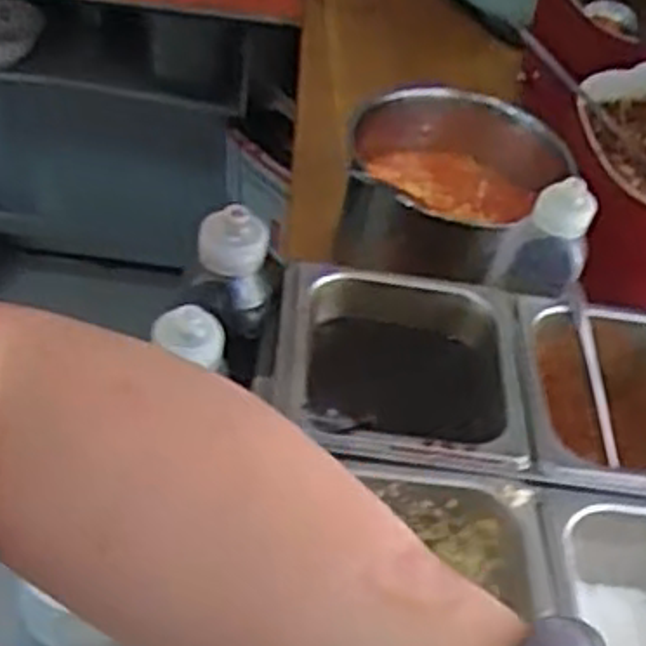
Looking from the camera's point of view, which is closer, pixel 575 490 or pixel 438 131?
pixel 575 490

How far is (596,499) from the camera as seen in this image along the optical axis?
0.641 metres

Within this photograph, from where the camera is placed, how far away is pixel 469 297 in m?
0.767

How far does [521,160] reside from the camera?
95.3 centimetres

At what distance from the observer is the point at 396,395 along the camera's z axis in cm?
81.6

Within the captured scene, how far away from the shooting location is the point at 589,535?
2.099 feet

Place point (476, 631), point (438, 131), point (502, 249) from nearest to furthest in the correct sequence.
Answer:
point (476, 631) → point (502, 249) → point (438, 131)

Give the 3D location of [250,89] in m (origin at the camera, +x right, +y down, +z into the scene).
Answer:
(-0.105, -0.329, 1.497)

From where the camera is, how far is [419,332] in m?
0.777

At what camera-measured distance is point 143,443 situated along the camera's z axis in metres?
0.257

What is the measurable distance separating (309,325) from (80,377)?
513 millimetres

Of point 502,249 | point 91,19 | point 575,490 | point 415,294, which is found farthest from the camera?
point 91,19

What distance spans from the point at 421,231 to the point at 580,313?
0.744 ft

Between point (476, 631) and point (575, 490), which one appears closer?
point (476, 631)

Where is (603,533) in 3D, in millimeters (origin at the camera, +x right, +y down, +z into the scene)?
(176, 134, 643)

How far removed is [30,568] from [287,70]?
1.212 meters

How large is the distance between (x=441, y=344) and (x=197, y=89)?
2.757 ft

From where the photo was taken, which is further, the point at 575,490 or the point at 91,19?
the point at 91,19

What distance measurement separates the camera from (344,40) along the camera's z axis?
4.284 ft

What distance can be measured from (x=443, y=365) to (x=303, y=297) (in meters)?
0.125

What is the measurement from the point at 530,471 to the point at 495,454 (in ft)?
0.079

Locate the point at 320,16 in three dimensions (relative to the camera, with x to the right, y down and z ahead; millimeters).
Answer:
(-6, -368, 1288)

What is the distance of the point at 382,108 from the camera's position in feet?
3.162
